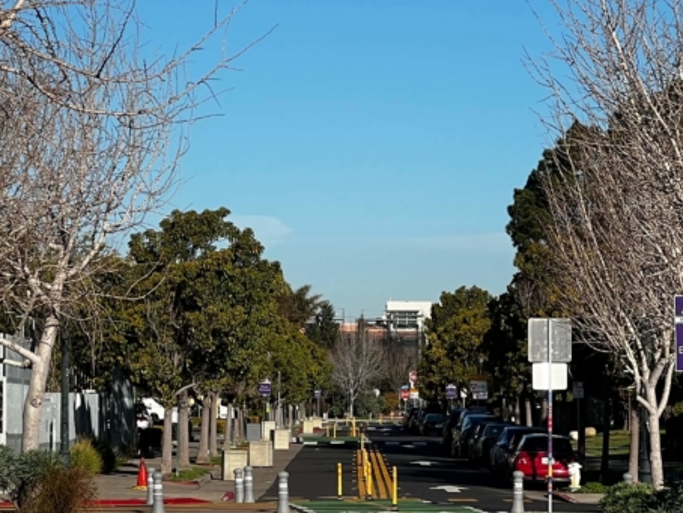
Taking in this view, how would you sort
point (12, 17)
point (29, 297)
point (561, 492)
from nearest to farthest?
point (12, 17) → point (29, 297) → point (561, 492)

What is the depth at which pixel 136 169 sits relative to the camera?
31.2 meters

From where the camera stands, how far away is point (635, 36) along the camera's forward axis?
808 inches

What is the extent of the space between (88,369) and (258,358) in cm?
707

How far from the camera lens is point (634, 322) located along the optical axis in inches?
1454

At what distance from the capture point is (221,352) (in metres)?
55.0

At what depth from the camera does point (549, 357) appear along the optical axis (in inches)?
1436

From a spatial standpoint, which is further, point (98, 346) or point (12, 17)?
point (98, 346)

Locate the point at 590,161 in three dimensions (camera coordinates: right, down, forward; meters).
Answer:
(3.75, -1.42, 28.33)

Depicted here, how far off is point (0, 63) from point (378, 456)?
51325 mm

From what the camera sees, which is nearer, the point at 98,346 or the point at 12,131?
the point at 12,131

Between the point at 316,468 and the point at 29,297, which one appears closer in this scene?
the point at 29,297

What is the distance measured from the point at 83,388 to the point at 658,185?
44073mm

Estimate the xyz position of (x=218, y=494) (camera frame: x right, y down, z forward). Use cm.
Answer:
(-300, 582, 4500)

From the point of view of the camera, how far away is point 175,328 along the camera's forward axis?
182 ft

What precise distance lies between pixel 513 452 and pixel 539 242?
9.73m

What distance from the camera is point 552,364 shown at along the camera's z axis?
122ft

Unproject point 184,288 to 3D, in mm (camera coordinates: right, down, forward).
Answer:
(-4702, 941, 55220)

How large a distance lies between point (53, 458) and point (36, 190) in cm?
511

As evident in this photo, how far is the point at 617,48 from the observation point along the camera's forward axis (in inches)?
802

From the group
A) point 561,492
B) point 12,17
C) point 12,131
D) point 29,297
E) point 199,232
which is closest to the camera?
point 12,17

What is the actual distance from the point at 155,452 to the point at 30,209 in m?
48.7

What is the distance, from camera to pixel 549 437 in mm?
39251
